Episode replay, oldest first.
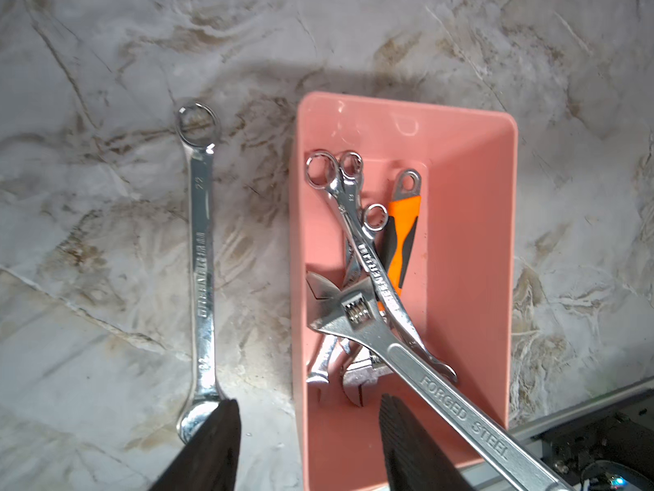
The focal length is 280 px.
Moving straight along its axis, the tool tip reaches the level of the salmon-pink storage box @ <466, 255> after 14.1 cm.
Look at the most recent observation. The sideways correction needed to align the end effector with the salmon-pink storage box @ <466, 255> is 12.9 cm right.
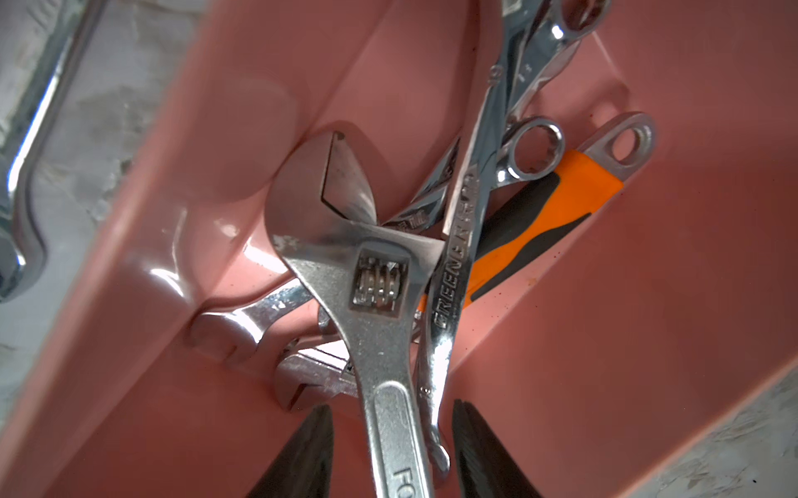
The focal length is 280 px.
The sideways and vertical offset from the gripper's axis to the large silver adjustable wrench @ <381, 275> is 0.5 cm left and 3.7 cm up.
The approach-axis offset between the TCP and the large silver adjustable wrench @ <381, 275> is 2.5 cm.
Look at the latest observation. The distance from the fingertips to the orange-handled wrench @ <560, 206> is 10.1 cm.
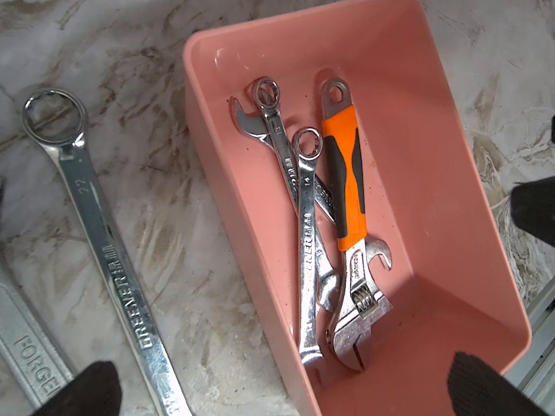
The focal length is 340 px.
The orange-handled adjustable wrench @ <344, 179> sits 17.1 cm from the gripper's fingertips.
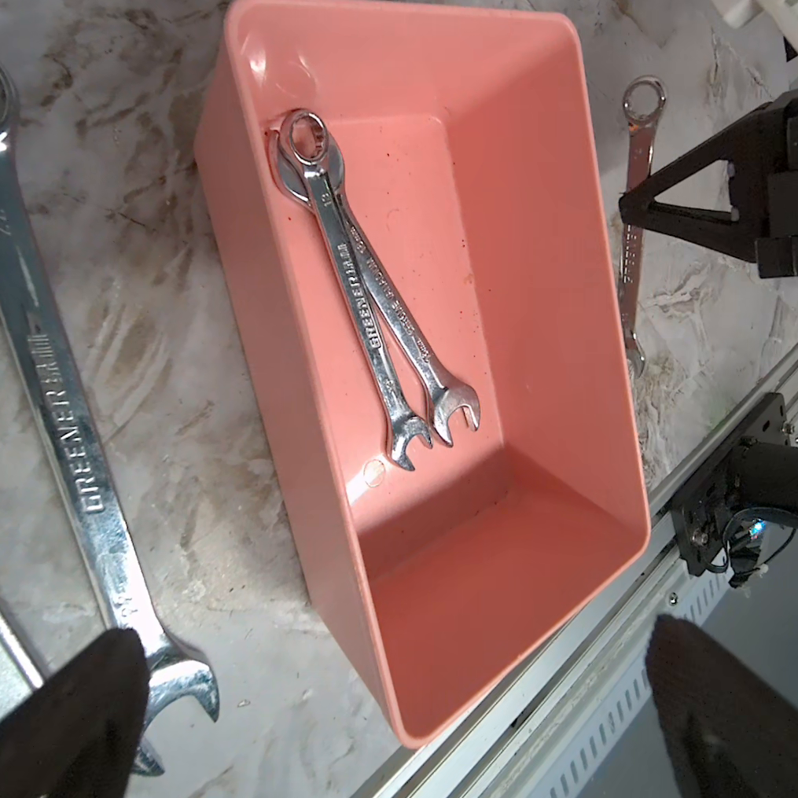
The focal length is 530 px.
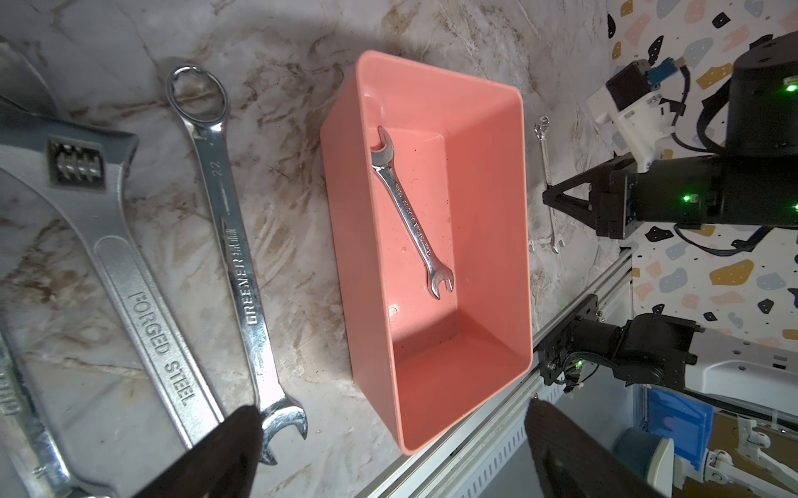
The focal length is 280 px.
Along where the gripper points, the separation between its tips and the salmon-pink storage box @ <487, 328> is 16.8 cm.
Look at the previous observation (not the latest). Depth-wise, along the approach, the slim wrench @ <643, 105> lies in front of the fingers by 36.6 cm.
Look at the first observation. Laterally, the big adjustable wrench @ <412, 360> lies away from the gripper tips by 7.9 cm right.
